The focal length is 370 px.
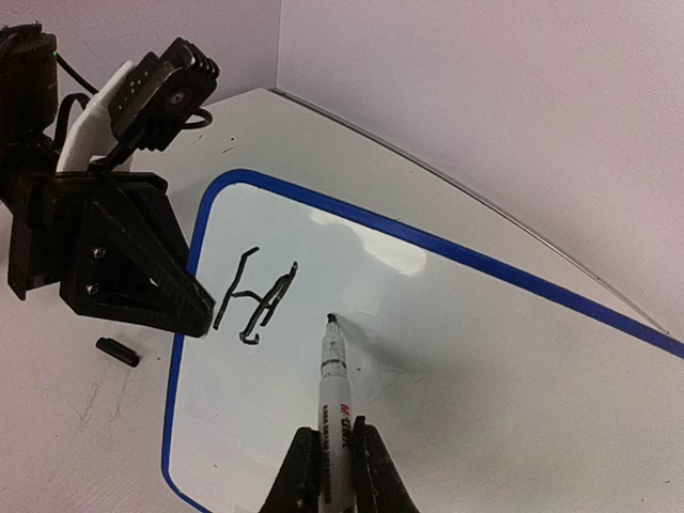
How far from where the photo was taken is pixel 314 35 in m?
0.58

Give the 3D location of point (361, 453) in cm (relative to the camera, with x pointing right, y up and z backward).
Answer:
(0.6, -4.5, -7.5)

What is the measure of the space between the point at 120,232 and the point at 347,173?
0.38m

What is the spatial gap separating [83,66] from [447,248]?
541mm

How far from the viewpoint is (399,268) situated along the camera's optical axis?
0.452 ft

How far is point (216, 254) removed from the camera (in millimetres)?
160

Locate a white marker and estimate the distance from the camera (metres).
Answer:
(335, 390), 0.106 metres

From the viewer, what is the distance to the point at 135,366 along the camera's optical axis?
0.27 meters

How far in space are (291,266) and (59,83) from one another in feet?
1.62

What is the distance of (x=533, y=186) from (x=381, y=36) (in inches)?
12.68

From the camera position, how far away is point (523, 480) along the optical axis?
0.13 meters

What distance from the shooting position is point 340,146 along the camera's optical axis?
1.788 ft

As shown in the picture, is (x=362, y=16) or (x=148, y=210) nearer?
(x=148, y=210)

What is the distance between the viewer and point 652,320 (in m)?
0.40

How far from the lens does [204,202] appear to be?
0.16 m

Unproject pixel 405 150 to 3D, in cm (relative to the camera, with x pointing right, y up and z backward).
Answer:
(11.8, 17.8, -59.1)

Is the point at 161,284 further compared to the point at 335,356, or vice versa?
the point at 161,284

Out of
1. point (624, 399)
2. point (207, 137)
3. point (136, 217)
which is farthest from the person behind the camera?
point (207, 137)
